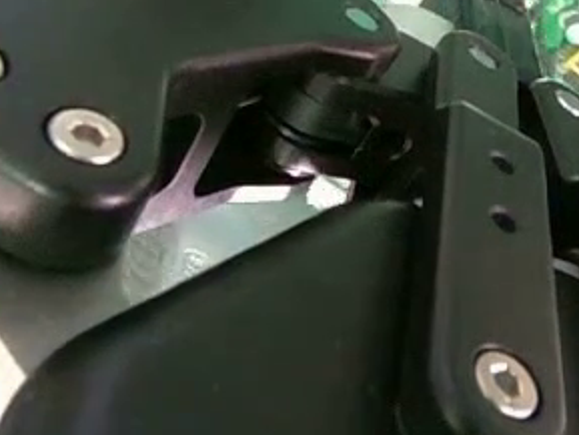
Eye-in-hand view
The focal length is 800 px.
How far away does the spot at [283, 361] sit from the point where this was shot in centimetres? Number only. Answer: 6.9
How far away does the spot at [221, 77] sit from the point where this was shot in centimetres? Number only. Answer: 9.9
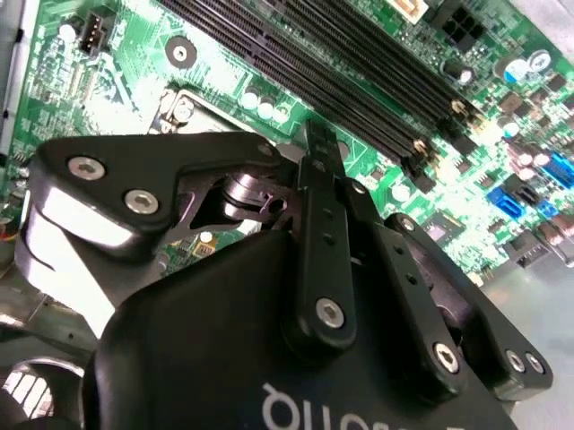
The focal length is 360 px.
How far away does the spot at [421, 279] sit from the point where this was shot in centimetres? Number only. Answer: 9.5
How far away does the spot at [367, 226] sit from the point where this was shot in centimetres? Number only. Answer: 11.1
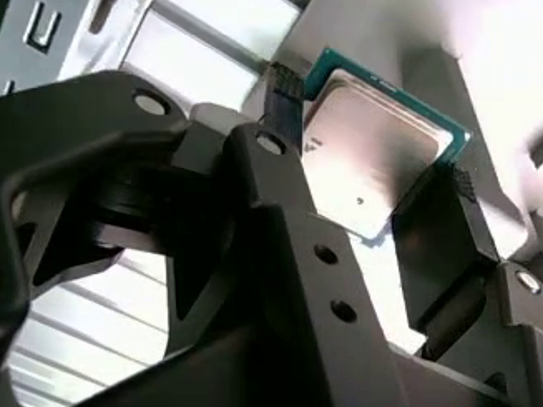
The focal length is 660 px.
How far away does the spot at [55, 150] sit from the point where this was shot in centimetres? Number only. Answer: 9.1
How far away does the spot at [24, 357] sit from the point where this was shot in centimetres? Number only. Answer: 47.4
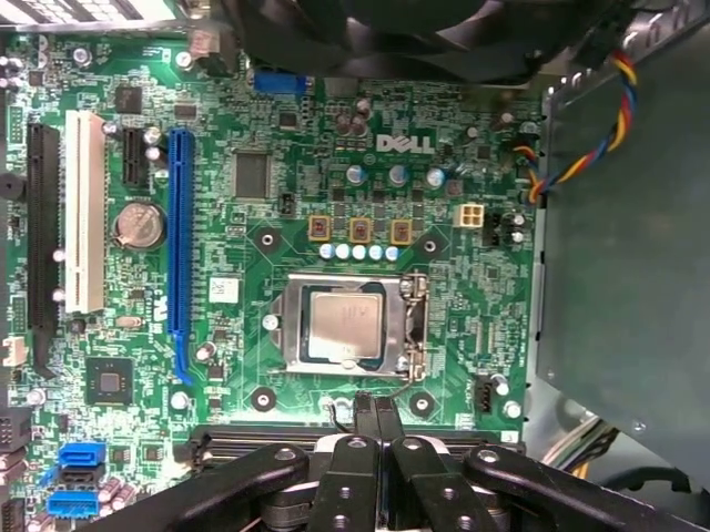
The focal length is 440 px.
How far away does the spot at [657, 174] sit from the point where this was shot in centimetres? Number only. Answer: 13.9
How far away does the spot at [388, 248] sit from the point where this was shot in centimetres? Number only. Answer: 19.7
